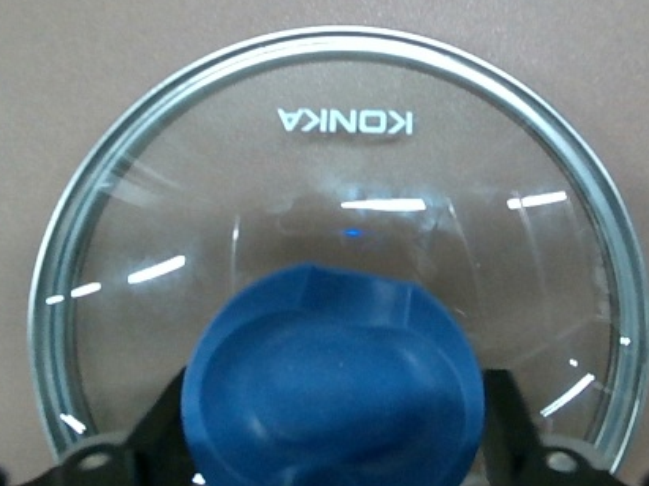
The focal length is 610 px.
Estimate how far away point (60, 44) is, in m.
0.17
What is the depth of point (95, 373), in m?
0.17
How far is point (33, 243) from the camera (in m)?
0.17
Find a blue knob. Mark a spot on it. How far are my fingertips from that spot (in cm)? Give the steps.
Where the fingertips would meet: at (347, 392), depth ≈ 16.4 cm
Blue knob: at (333, 406), depth ≈ 12.3 cm
Ahead = object depth − fingertip depth = 12.3 − 16.4 = -4.1 cm
Right of the fingertips ≈ 0.0 cm
Down from the fingertips ≈ -1.3 cm
Total distance = √(ahead² + right² + down²) = √((-4.1)² + 0.0² + (-1.3)²) = 4.3 cm
